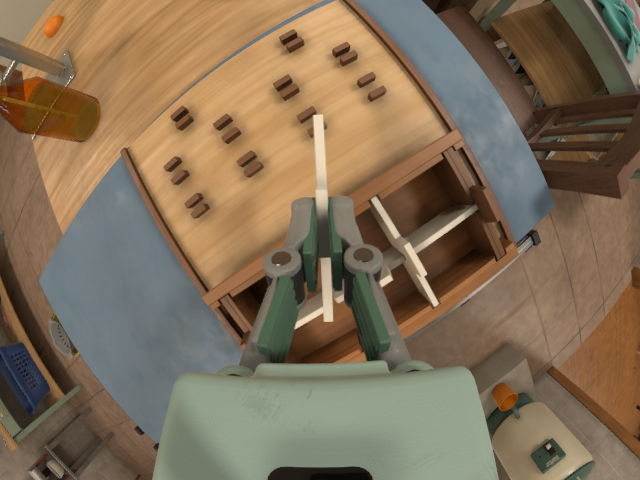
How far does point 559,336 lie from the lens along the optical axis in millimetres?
1170

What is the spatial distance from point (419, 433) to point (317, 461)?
0.020 m

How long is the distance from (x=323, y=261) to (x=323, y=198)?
0.044 m

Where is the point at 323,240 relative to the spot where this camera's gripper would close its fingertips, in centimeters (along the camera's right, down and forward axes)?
(0.0, 0.4, -0.1)

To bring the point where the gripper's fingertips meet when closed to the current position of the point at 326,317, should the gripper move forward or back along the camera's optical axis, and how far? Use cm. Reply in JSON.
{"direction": "forward", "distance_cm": 3.0}

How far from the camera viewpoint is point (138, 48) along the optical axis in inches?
13.10

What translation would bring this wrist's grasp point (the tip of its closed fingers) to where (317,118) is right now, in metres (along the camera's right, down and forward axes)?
(-0.003, -0.067, 0.013)

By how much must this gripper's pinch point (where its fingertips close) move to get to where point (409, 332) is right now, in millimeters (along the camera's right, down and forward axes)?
(90, 99, 123)

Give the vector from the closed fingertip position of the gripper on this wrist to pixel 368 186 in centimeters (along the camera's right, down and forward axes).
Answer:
(4.2, -4.4, 10.4)

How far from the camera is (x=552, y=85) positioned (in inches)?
22.91

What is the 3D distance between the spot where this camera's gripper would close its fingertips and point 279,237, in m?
0.189

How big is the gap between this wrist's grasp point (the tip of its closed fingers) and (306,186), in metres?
0.183

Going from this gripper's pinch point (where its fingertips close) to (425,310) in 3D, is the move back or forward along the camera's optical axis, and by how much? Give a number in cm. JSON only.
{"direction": "forward", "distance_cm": 11.9}

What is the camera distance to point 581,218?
1.067 m

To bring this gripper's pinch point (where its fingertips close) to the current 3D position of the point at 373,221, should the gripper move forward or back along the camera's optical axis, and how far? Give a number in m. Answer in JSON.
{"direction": "forward", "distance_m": 0.158}

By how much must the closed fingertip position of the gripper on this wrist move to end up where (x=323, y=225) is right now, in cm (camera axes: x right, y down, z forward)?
(0.0, -0.3, -0.2)

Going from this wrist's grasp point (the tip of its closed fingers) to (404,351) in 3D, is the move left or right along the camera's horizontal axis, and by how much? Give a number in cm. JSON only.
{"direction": "right", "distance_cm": 2.5}

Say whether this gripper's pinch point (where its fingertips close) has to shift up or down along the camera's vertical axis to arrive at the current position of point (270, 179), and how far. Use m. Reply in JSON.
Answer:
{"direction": "up", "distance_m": 0.066}

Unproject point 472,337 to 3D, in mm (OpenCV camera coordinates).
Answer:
(776, 496, 1180)

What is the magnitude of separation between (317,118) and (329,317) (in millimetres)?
121
